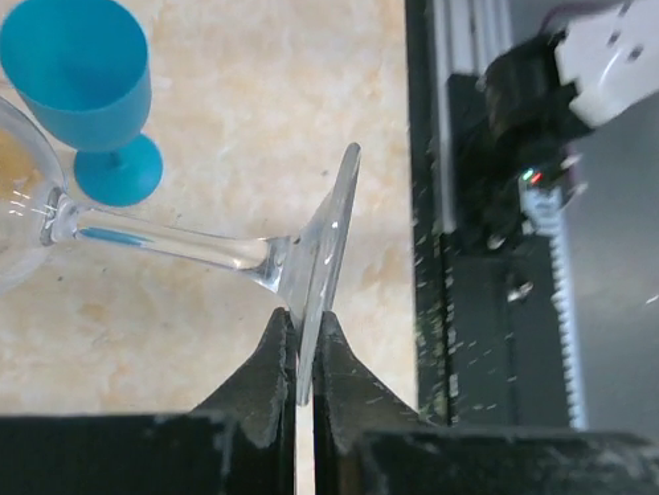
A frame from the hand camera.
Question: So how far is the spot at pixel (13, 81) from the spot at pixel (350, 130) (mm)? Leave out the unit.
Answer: 305

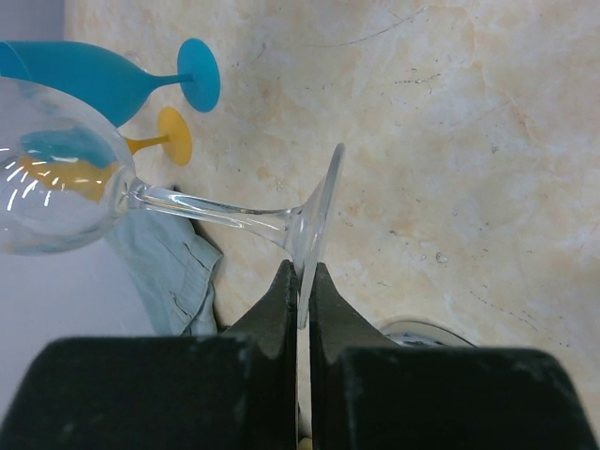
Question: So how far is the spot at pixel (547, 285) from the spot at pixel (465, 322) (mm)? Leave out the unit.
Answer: 70

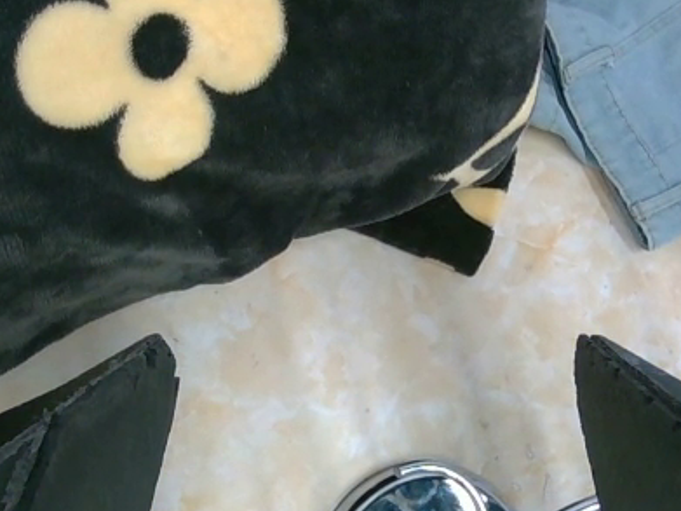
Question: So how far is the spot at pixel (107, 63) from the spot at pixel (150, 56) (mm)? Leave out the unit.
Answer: 16

